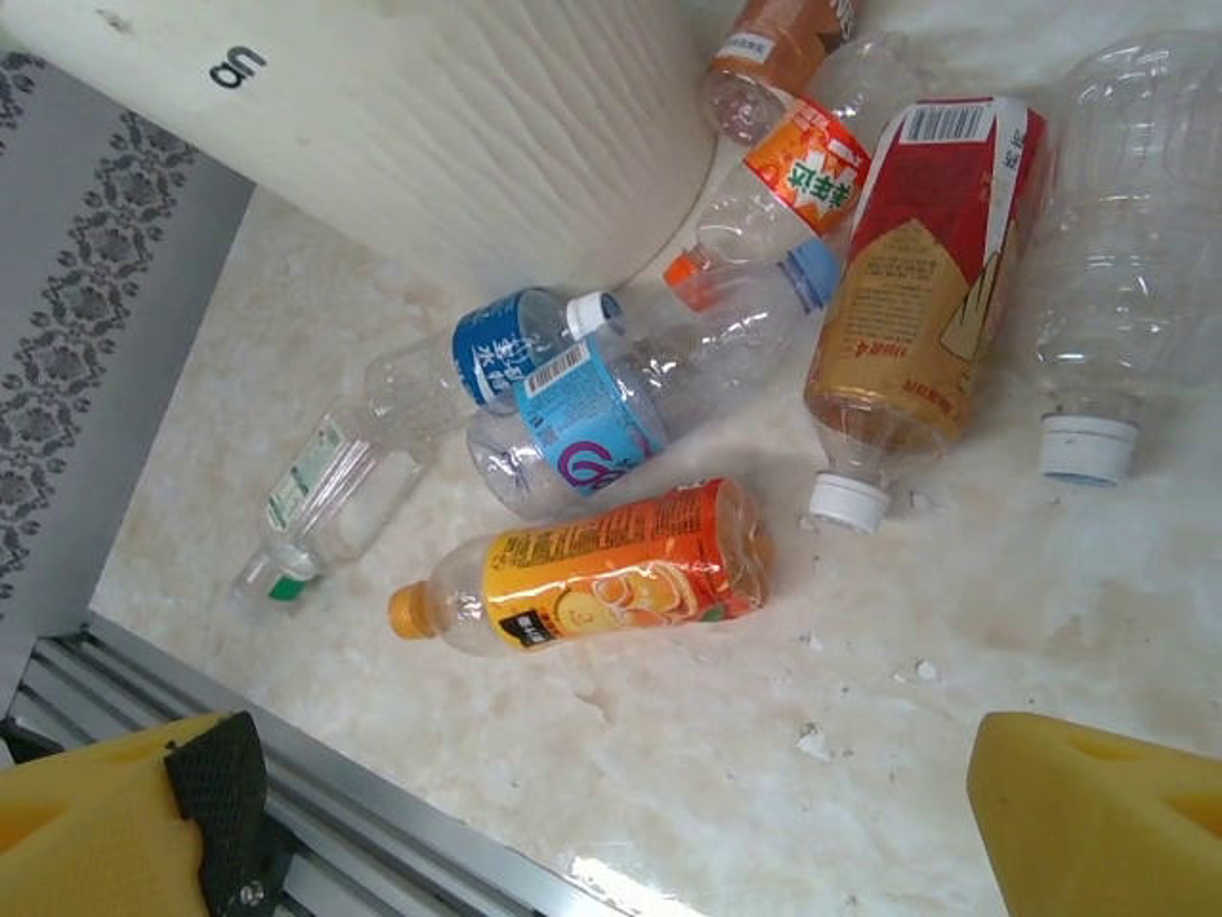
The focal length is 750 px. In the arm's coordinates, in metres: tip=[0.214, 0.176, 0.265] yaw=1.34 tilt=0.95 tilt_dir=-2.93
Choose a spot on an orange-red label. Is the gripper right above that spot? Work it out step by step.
Orange-red label: pixel (812, 163)
Spot straight below the gripper: (941, 752)
Error right in the image: about -0.009 m
Error up in the image: about 0.257 m
Image right, in the arm's axes = (cos(yaw), sin(yaw)) = (cos(1.34), sin(1.34)) = (0.229, 0.973)
Image up, in the arm's axes = (-sin(yaw), cos(yaw)) = (-0.973, 0.229)
Move = error right * image right + error up * image up = -0.009 * (0.229, 0.973) + 0.257 * (-0.973, 0.229) = (-0.252, 0.050) m
New position = tip + move = (0.214, 0.176) + (-0.252, 0.050) = (-0.038, 0.226) m
Distance to move = sqrt((-0.252)^2 + 0.050^2) = 0.257 m
Lined up (within 0.02 m)? 0.257 >= 0.02, so no
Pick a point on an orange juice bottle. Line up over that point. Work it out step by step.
Orange juice bottle: pixel (676, 558)
Spot straight below the gripper: (941, 752)
Error right in the image: about -0.083 m
Error up in the image: about 0.077 m
Image right, in the arm's axes = (cos(yaw), sin(yaw)) = (cos(1.34), sin(1.34)) = (0.229, 0.973)
Image up, in the arm's axes = (-sin(yaw), cos(yaw)) = (-0.973, 0.229)
Move = error right * image right + error up * image up = -0.083 * (0.229, 0.973) + 0.077 * (-0.973, 0.229) = (-0.094, -0.063) m
New position = tip + move = (0.214, 0.176) + (-0.094, -0.063) = (0.120, 0.113) m
Distance to move = sqrt((-0.094)^2 + (-0.063)^2) = 0.113 m
Lined up before moving (within 0.02 m)? 0.113 >= 0.02, so no
